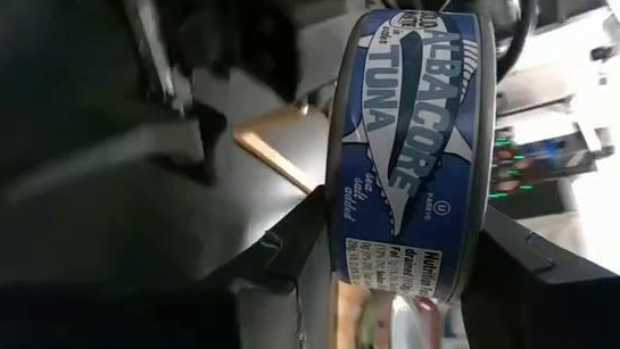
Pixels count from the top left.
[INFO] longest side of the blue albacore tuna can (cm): 7.1
